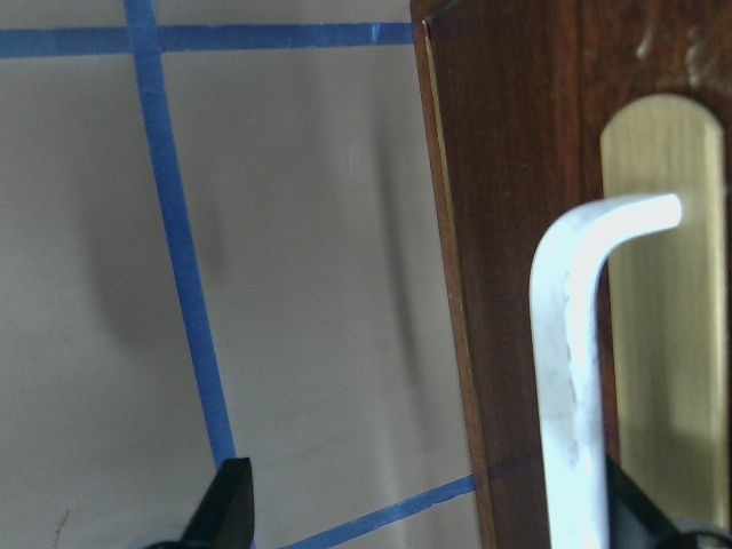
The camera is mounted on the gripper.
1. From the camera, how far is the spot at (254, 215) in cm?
23.5 cm
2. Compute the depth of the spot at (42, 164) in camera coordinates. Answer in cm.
20.2 cm
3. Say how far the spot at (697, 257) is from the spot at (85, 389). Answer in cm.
22.1 cm
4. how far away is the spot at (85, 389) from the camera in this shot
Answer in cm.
21.7 cm
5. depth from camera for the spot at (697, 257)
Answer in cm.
13.2 cm
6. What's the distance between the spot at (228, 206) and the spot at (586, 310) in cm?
15.8 cm
